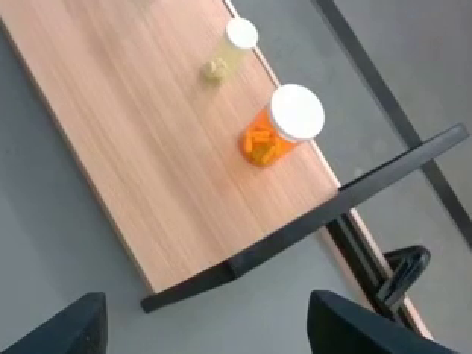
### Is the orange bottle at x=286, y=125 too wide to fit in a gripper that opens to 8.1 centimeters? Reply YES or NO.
NO

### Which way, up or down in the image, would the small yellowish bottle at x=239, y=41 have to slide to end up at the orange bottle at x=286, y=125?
down

